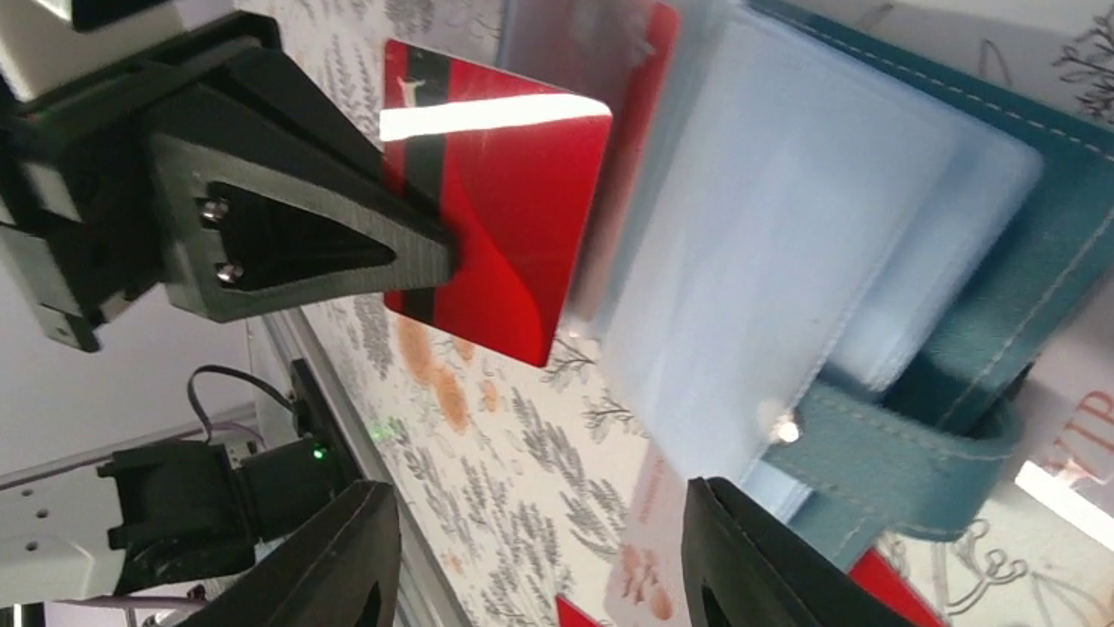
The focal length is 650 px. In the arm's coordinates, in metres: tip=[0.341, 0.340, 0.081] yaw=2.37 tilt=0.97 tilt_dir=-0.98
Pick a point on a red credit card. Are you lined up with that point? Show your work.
Red credit card: at (504, 201)
Going straight down, the gripper lands at: (778, 415)
Error right in the image ≈ -0.067 m
Error up in the image ≈ 0.034 m
Image right, in the arm's axes = (cos(yaw), sin(yaw)) = (cos(2.37), sin(2.37)) = (-0.717, 0.697)
Image up, in the arm's axes = (-sin(yaw), cos(yaw)) = (-0.697, -0.717)
Move = error right × image right + error up × image up = -0.067 × (-0.717, 0.697) + 0.034 × (-0.697, -0.717) = (0.024, -0.071) m
New position = tip + move = (0.341, 0.340) + (0.024, -0.071) = (0.365, 0.269) m
Distance to move = √(0.024² + (-0.071)²) = 0.075 m
Lined up (within 0.02 m)? 0.075 ≥ 0.02, so no
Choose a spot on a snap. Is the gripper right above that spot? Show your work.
Snap: at (876, 436)
Going straight down, the gripper lands at: (778, 415)
Error right in the image ≈ 0.018 m
Error up in the image ≈ 0.003 m
Image right, in the arm's axes = (cos(yaw), sin(yaw)) = (cos(2.37), sin(2.37)) = (-0.717, 0.697)
Image up, in the arm's axes = (-sin(yaw), cos(yaw)) = (-0.697, -0.717)
Move = error right × image right + error up × image up = 0.018 × (-0.717, 0.697) + 0.003 × (-0.697, -0.717) = (-0.015, 0.010) m
New position = tip + move = (0.341, 0.340) + (-0.015, 0.010) = (0.326, 0.350) m
Distance to move = √((-0.015)² + 0.010²) = 0.018 m
Lined up (within 0.02 m)? 0.018 < 0.02, so yes
